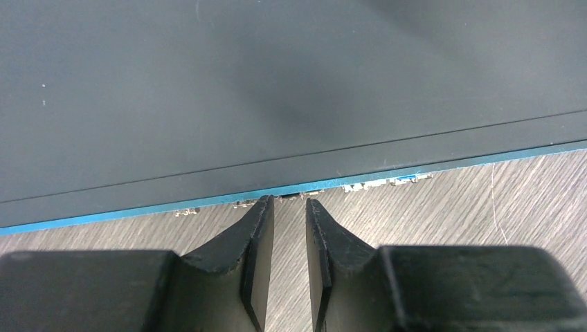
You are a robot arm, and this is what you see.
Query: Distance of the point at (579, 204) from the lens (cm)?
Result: About 19.7cm from the camera.
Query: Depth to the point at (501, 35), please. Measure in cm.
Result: Around 15.9cm.
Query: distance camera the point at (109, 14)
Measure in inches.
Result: 6.9in, roughly.
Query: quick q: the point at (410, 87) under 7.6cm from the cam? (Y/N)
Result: N
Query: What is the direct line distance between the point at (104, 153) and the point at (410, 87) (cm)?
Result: 18.2cm or so.
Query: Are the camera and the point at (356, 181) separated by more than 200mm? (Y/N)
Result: N
